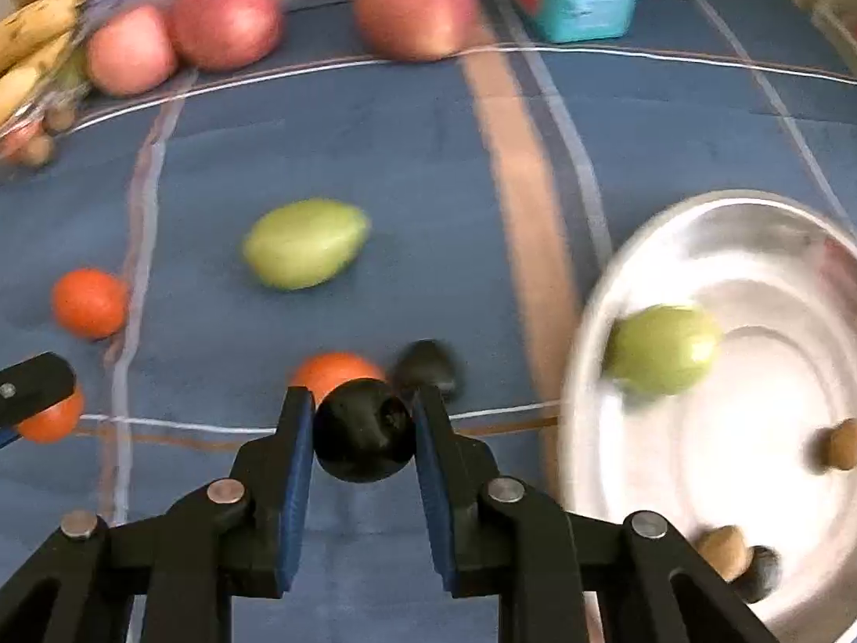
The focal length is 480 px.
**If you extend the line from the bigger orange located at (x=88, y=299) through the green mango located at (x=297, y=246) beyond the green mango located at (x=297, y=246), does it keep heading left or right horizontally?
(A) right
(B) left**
(A)

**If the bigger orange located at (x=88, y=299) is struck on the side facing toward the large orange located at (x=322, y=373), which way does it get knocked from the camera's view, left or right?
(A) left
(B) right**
(A)

